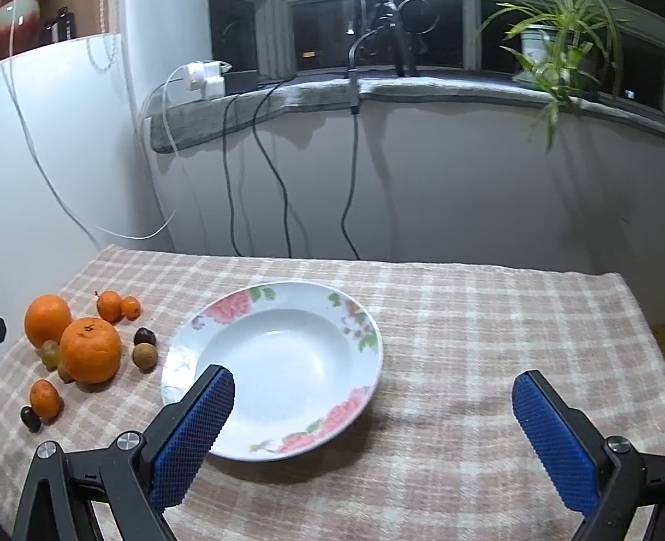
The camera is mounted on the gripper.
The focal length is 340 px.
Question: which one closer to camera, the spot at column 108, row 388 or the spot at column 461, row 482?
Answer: the spot at column 461, row 482

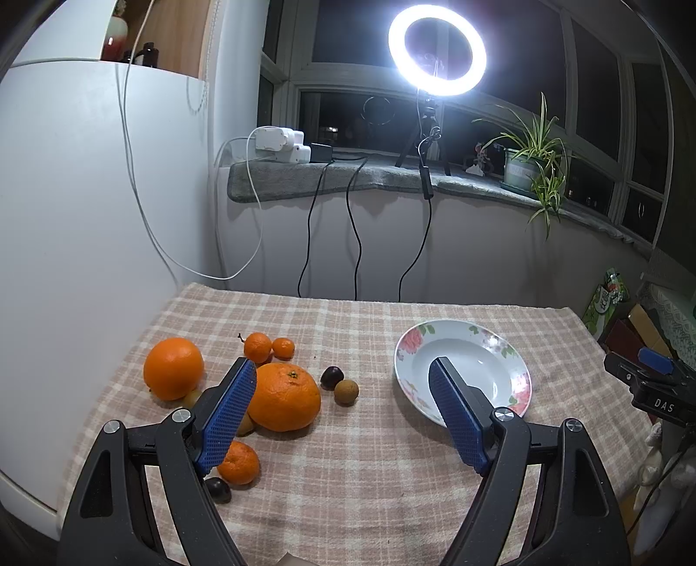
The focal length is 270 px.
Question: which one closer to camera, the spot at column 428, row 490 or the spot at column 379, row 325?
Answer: the spot at column 428, row 490

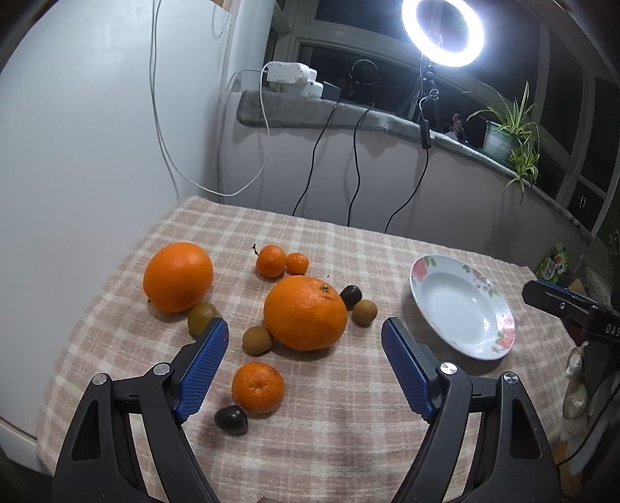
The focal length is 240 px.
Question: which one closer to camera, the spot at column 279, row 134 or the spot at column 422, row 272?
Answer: the spot at column 422, row 272

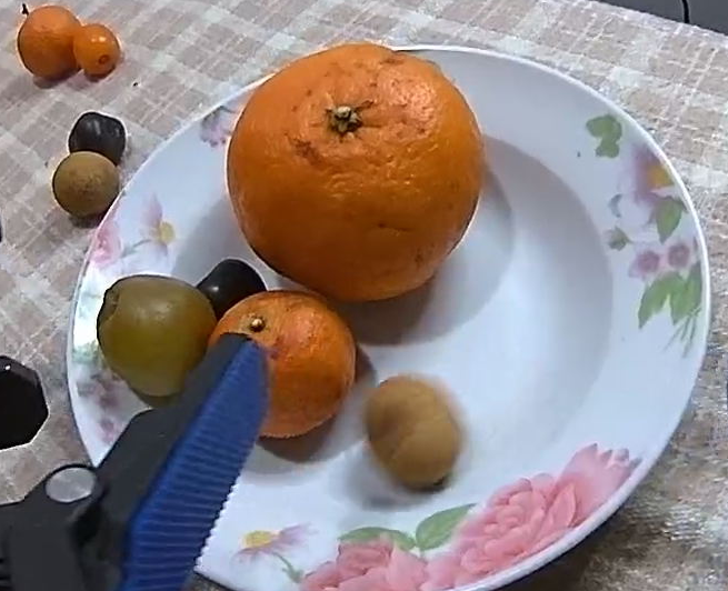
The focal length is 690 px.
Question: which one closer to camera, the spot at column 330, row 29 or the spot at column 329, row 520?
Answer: the spot at column 329, row 520

